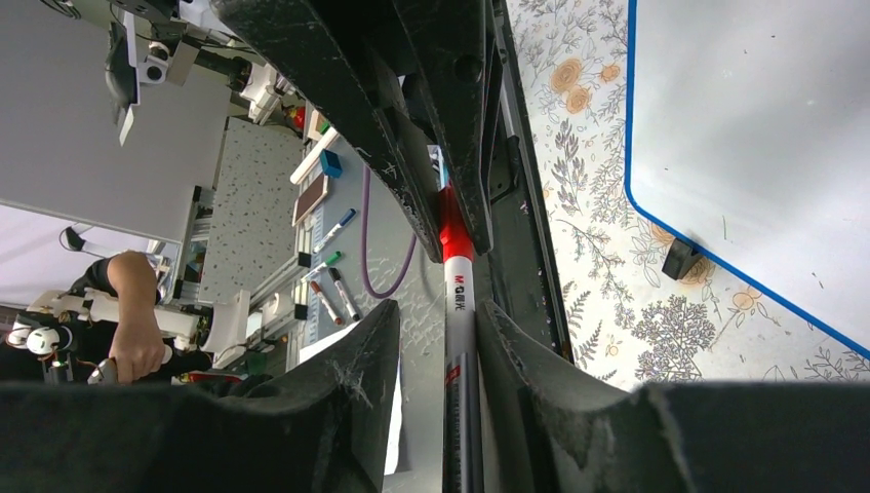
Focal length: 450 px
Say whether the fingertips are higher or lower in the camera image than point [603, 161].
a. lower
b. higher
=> a
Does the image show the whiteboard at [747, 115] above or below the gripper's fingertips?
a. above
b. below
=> a
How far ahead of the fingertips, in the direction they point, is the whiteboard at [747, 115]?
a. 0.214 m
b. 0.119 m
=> b
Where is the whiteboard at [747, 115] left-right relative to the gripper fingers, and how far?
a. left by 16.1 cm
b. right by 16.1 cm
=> b
